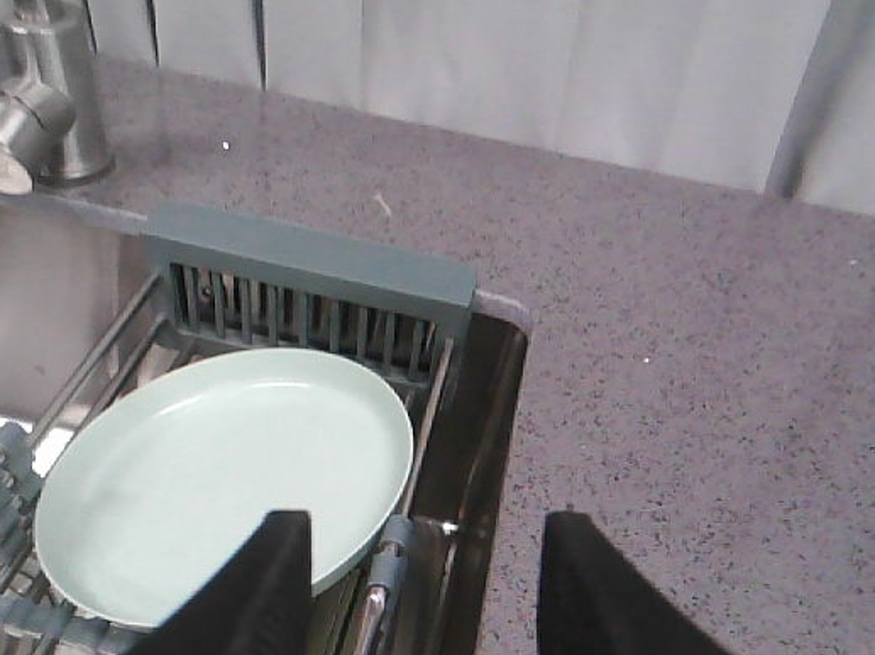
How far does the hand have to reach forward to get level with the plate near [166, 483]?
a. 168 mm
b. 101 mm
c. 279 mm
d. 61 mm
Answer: c
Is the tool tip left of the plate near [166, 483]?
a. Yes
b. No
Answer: b
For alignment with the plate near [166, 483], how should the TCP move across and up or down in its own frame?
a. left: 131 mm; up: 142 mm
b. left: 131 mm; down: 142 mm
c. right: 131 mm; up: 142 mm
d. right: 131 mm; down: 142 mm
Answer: b
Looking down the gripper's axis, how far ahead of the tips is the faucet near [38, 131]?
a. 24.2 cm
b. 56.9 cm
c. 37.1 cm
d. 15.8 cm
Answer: c
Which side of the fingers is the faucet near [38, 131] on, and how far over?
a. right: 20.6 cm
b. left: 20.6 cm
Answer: b
